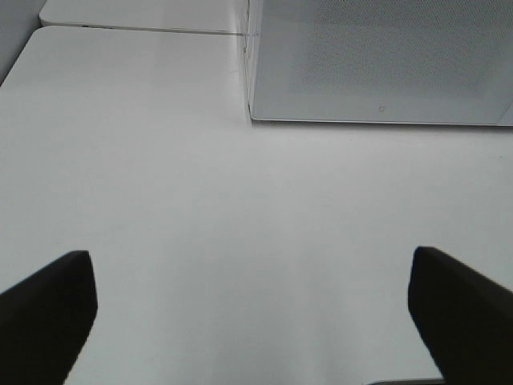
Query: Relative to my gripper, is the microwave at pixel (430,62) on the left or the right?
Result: Right.
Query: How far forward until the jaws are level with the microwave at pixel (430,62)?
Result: Roughly 38.7 centimetres.
